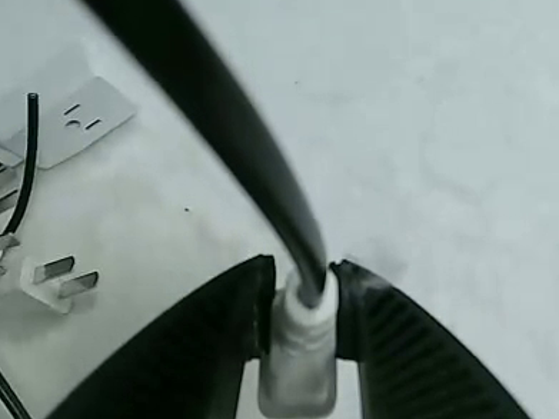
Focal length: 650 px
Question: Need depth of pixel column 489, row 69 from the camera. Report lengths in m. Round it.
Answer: 0.23

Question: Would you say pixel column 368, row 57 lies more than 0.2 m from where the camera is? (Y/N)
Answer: Y.

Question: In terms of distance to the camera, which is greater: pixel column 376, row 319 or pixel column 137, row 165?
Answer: pixel column 137, row 165

